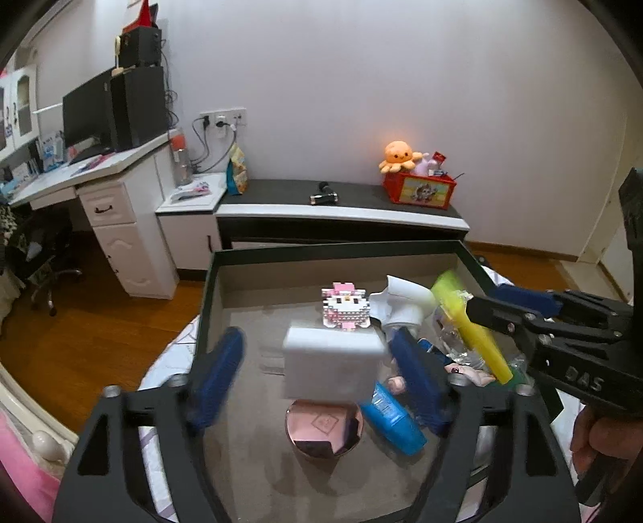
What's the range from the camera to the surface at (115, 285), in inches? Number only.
43.5
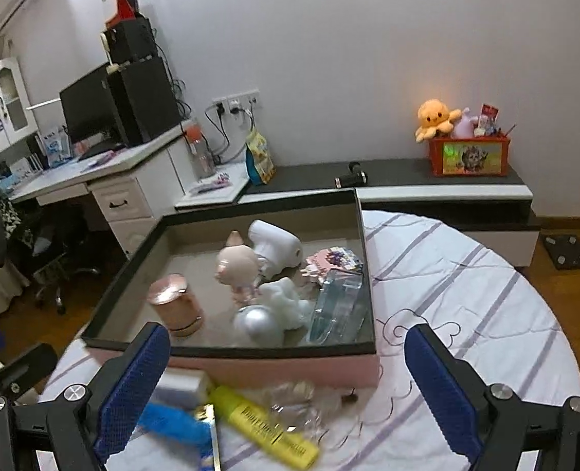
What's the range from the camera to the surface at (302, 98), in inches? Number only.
51.4
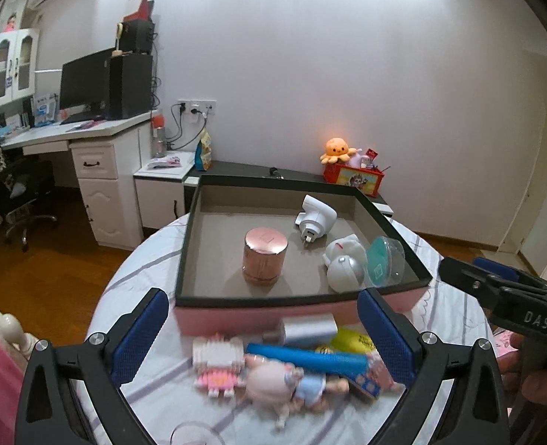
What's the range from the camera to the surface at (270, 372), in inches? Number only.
5.5
